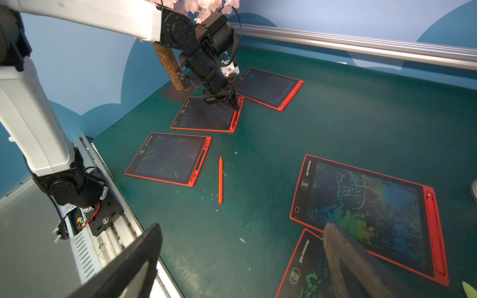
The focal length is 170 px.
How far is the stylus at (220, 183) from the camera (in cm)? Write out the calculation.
Actual size ≈ 11.6 cm
Edge pixels: (220, 156), (220, 205)
Size in pixels = 205 - 156 = 49 px
Distance from the camera = focal length * actual size / size in pixels = 170 * 11.6 / 49 = 40.2 cm
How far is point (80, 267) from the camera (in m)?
0.35
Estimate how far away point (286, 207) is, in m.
0.34
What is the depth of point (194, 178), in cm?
42.5
